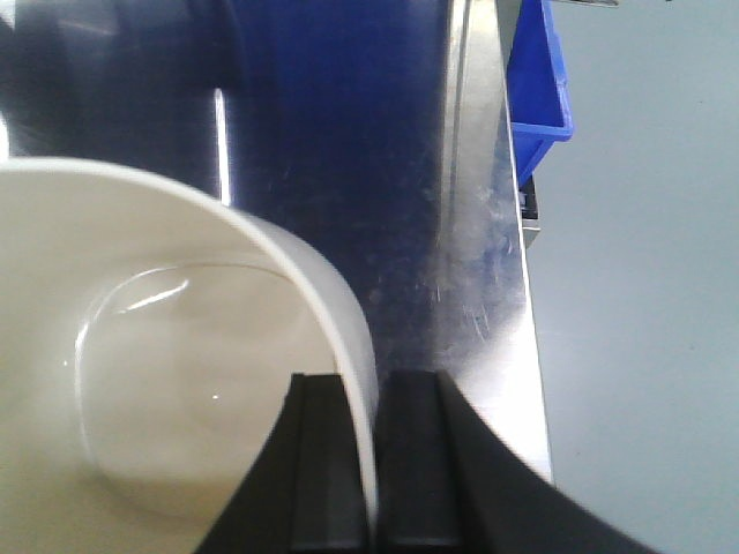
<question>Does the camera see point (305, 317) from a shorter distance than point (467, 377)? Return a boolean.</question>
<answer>true</answer>
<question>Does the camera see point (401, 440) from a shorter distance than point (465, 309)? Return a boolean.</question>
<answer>true</answer>
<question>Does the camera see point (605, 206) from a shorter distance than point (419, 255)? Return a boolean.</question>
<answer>false</answer>
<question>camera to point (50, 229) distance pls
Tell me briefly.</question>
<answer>From the lens, point (50, 229) is about 13.4 centimeters away.</answer>
